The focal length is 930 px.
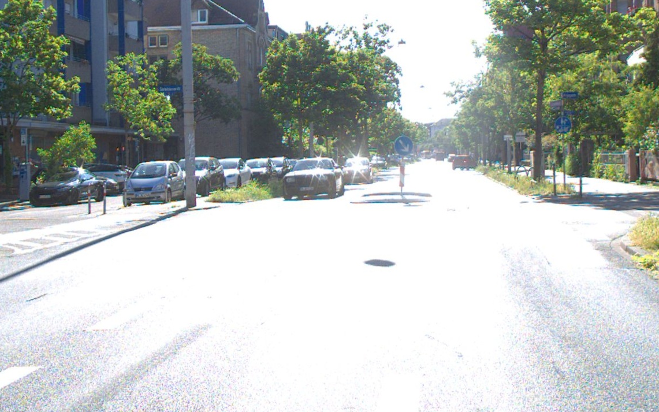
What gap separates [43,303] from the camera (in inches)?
400

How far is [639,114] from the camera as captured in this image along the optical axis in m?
44.6

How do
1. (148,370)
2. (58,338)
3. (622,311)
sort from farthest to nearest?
(622,311) → (58,338) → (148,370)

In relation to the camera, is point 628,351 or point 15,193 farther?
point 15,193

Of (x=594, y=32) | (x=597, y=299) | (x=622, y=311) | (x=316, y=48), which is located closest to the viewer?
(x=622, y=311)

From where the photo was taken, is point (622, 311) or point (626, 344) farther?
point (622, 311)

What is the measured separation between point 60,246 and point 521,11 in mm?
24342

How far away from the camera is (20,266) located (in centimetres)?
1380

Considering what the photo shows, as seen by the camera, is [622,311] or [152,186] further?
[152,186]

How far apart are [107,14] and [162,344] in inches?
2579

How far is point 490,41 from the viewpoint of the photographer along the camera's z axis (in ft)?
128

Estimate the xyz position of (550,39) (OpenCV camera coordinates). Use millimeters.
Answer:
(9003, -6441, 37677)

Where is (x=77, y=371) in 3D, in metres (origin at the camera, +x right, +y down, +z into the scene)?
(-1.83, 1.15, 6.84)

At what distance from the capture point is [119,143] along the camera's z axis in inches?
2838

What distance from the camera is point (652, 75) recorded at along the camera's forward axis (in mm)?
50312

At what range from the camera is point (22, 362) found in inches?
286

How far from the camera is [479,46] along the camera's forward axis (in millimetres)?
35455

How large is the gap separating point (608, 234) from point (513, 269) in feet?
16.5

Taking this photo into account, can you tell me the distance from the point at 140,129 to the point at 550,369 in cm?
5965

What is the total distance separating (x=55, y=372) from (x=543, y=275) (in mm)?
6794

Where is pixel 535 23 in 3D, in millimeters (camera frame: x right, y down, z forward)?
(7668, -6464, 34460)

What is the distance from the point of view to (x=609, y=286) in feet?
36.1

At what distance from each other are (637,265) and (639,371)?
634cm
